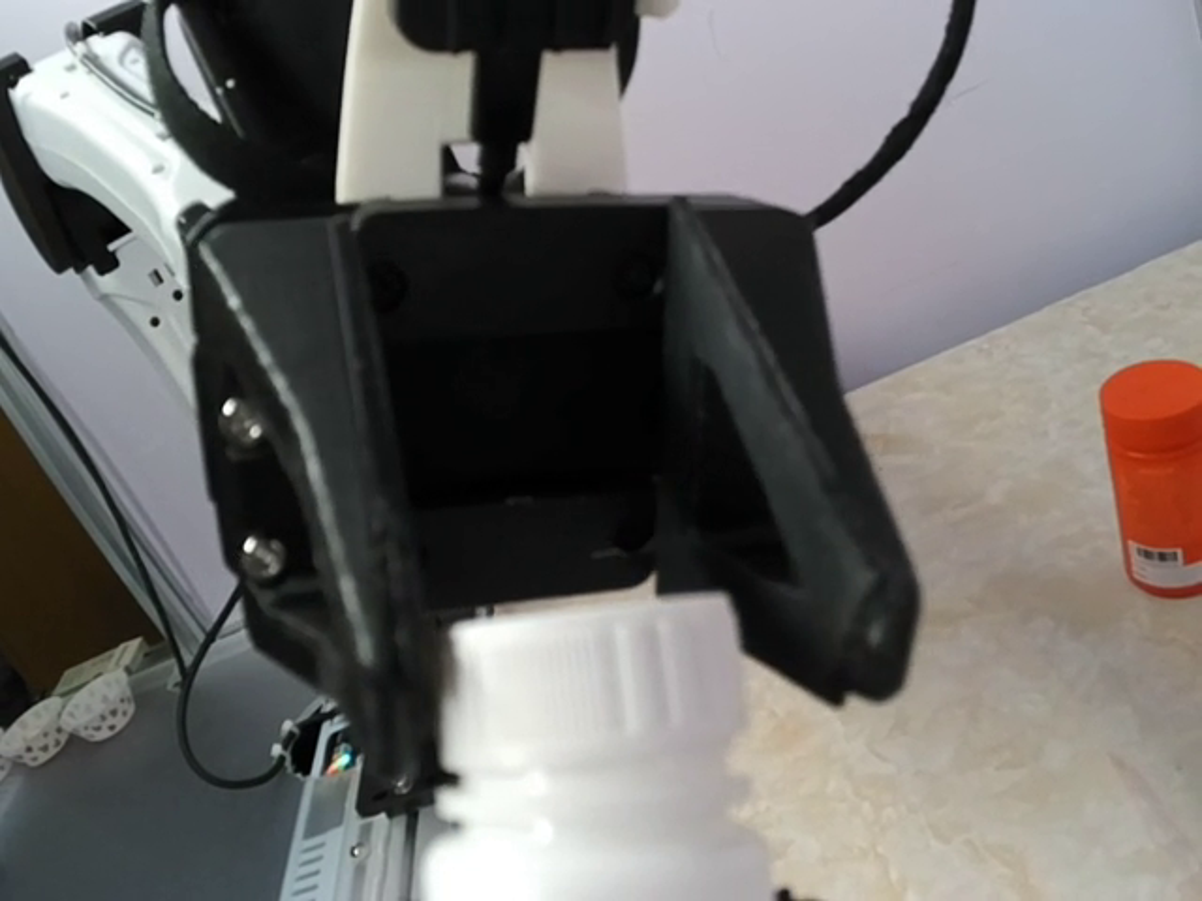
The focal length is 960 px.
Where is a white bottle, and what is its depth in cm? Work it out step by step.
Location: (594, 717)
Endpoints: (444, 748), (727, 748)
Apparent span = 727 - 444 = 283 px
Actual span ≈ 2.6 cm
Depth = focal length * actual span / apparent span = 960 * 2.6 / 283 = 8.8 cm
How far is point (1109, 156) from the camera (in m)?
0.729
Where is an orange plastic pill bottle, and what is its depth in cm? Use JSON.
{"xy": [1154, 398], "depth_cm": 39.2}
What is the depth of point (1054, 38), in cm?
68.4
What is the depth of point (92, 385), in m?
0.740
